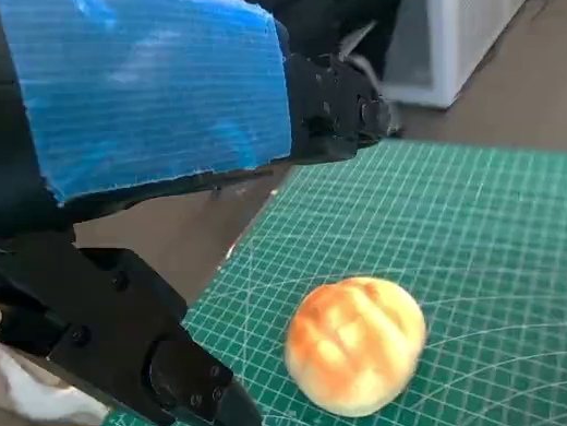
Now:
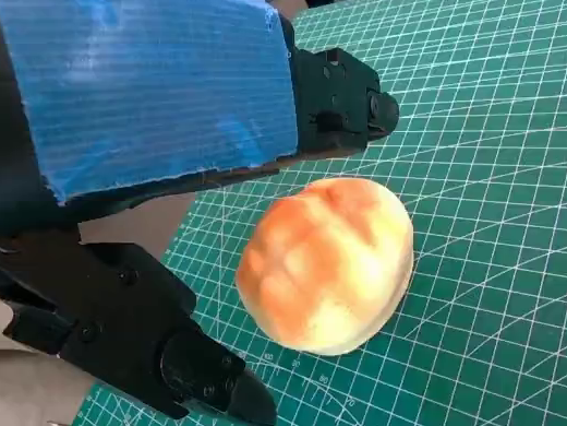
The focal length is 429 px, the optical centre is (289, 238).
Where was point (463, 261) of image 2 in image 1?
[456, 356]
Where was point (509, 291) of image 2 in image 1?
[489, 382]
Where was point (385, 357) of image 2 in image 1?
[395, 423]
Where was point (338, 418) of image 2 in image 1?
out of view
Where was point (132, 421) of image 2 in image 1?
out of view
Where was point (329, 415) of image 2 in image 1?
out of view
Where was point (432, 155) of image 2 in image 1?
[431, 272]
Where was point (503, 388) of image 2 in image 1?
out of view
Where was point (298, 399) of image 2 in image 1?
out of view
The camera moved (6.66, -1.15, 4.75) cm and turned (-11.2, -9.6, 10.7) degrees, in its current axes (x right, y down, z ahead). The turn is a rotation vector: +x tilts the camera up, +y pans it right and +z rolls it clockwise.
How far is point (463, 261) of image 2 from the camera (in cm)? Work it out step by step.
In image 1: (456, 356)
Lens distortion: small
With the camera's turn undone = (456, 356) rotated by (11.2, 9.6, -10.7) degrees = (552, 234)
Disparity in x = 552 − 463 = 89 px
Pixels from centre = 552 − 289 = 263 px
Depth = (focal length × move right − pixels from centre × move ahead) ÷ disparity = (429 × 6.66 − 263 × 4.75) ÷ 89 = (2857.14 − 1249.25) ÷ 89 = 1607.89 ÷ 89 = 18.1 cm
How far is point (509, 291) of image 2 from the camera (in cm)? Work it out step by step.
In image 1: (489, 382)
Lens distortion: small
With the camera's turn undone = (489, 382) rotated by (11.2, 9.6, -10.7) degrees = (592, 255)
Disparity in x = 592 − 509 = 83 px
Pixels from centre = 592 − 289 = 303 px
Depth = (focal length × move right − pixels from centre × move ahead) ÷ disparity = (429 × 6.66 − 303 × 4.75) ÷ 83 = (2857.14 − 1439.25) ÷ 83 = 1417.89 ÷ 83 = 17.1 cm
